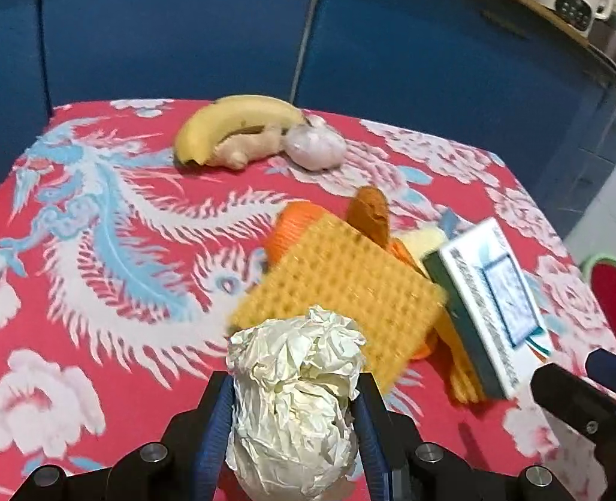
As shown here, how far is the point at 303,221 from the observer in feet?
0.704

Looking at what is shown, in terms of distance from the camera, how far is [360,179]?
33.0 centimetres

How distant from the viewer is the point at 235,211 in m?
0.264

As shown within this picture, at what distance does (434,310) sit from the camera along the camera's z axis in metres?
0.173

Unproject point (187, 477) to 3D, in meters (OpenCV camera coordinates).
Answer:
(-0.025, 0.046, 0.062)

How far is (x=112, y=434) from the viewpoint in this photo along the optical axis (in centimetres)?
13.8

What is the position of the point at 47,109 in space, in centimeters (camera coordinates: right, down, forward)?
(-37.8, -21.9, 41.8)

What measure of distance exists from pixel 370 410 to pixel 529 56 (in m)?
0.806

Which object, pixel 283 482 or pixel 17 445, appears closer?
pixel 283 482

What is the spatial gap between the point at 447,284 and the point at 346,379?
95 millimetres

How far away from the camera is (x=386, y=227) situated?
19.0 cm

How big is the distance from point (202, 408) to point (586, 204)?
1508mm

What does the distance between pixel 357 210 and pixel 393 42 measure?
1.561 feet

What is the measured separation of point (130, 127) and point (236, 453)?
13.07 inches

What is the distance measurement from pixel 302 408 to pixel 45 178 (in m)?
0.291

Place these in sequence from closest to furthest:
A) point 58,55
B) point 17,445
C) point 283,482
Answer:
1. point 283,482
2. point 17,445
3. point 58,55

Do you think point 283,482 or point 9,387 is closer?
point 283,482

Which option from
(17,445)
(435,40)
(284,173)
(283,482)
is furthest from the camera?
(435,40)

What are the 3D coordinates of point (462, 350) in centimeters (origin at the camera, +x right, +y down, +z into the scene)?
(8.5, 5.3, 18.5)

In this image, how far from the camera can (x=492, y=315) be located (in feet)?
0.564

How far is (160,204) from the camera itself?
254 mm

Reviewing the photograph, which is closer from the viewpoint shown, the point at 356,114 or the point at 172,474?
the point at 172,474

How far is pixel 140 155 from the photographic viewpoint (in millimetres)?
294
